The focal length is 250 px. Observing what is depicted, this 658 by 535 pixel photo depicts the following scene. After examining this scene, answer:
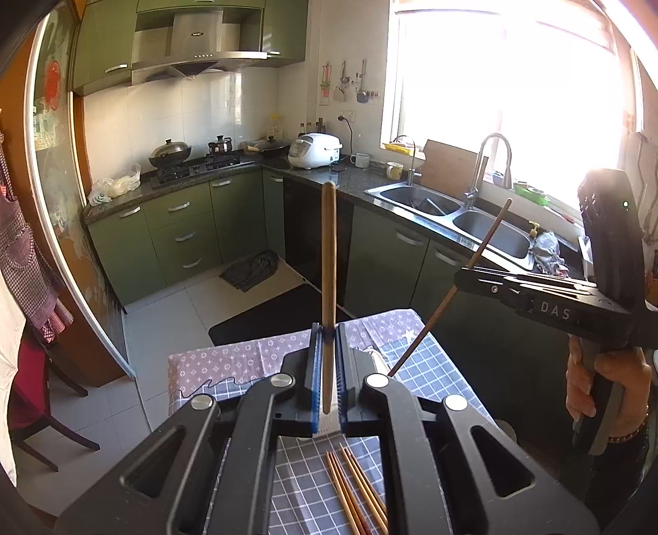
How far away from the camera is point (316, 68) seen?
1.538m

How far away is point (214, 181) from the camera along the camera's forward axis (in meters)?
1.461

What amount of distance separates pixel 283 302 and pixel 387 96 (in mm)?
1517

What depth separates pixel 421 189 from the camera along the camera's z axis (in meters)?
1.257

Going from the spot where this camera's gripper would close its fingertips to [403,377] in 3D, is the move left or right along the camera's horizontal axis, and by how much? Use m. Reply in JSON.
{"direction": "right", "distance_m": 0.159}

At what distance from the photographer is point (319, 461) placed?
0.330 metres

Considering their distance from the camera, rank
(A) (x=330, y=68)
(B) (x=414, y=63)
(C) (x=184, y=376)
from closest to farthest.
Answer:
(C) (x=184, y=376) < (B) (x=414, y=63) < (A) (x=330, y=68)

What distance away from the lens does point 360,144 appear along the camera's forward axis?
1.593 meters

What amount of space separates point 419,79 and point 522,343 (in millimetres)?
1528

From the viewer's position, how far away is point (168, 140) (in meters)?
1.307

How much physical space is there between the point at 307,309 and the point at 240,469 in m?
1.565

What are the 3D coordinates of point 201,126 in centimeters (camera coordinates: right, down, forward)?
(-100.5, -114.1, 161.1)

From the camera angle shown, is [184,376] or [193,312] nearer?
[184,376]

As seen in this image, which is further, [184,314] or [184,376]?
[184,314]

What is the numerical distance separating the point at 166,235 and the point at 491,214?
191.2cm

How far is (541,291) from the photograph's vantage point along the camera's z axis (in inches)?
4.05

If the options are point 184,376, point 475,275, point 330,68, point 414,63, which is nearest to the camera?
point 475,275

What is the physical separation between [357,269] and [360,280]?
0.059 m

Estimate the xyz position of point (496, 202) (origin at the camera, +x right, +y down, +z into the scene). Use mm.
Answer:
(887, -352, 1078)

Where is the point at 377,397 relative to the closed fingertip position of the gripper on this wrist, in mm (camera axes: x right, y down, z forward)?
(17, 7, -57)

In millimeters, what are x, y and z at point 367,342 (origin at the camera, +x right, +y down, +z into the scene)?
(93, 164, 551)

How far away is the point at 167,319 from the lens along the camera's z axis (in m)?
1.439

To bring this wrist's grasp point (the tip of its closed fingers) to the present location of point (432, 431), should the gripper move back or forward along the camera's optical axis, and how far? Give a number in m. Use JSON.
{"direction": "back", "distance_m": 0.065}

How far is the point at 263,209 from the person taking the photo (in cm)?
185.1

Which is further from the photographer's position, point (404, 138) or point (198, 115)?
point (198, 115)

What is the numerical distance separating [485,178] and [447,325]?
79.6 cm

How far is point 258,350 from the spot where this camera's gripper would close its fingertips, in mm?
437
